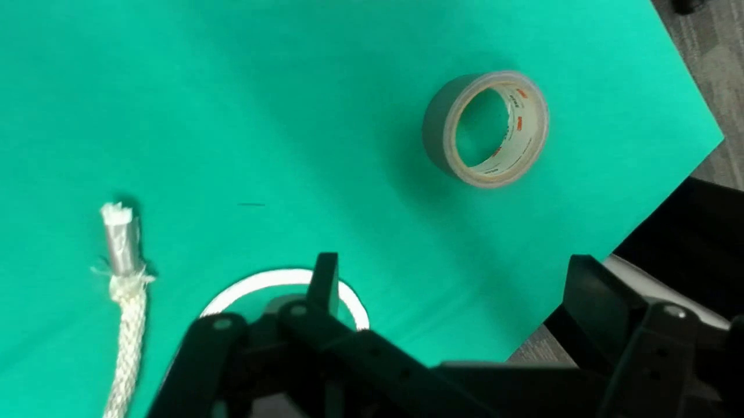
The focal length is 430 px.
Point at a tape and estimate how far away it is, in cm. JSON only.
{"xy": [510, 161], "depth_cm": 38.7}
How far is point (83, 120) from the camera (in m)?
0.325
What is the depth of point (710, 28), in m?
1.425
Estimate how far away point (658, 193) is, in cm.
49.4
